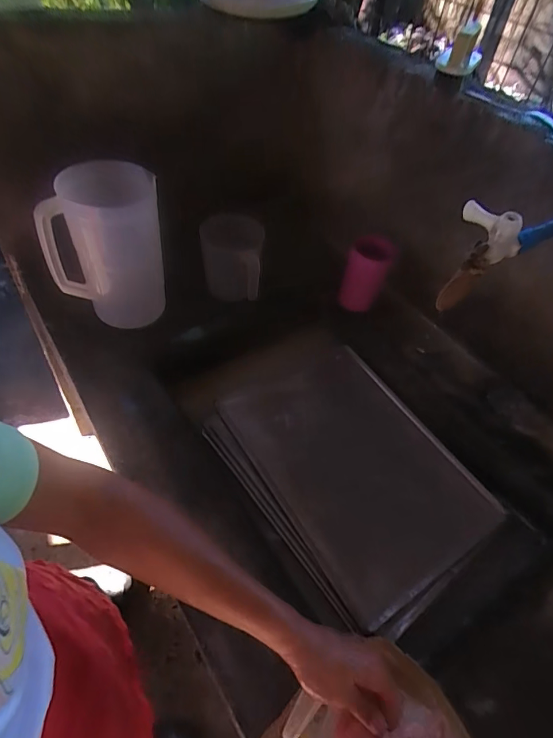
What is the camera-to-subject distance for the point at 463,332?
847 millimetres

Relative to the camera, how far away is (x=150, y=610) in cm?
114.7

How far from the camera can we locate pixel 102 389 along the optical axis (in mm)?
767

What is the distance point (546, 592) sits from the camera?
1.954 feet

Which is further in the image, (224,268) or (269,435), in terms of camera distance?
(224,268)

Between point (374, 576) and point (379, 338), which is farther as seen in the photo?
point (379, 338)

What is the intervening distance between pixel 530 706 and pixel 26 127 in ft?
3.856

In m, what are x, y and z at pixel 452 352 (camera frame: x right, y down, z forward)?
(0.353, -0.034, 0.855)

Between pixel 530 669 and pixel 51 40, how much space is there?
1181 millimetres

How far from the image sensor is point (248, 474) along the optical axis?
74.3 centimetres

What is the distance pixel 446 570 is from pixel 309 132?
2.849 feet

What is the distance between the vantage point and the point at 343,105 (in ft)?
2.624

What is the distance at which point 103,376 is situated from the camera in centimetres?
78.2

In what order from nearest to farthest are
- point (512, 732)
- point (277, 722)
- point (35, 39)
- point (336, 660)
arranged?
1. point (336, 660)
2. point (277, 722)
3. point (512, 732)
4. point (35, 39)

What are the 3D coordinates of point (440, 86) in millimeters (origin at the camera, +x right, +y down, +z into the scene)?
(280, -480, 727)

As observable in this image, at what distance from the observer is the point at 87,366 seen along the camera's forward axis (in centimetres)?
77.9

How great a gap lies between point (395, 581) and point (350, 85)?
82.9cm

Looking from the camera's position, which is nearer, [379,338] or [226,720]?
[379,338]

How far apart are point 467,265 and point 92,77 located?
2.494 ft

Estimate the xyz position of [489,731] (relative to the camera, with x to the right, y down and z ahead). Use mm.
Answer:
(243, 413, 487)

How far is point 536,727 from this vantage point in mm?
488

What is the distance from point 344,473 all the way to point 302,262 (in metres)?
0.540

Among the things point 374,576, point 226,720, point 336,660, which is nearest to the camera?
point 336,660
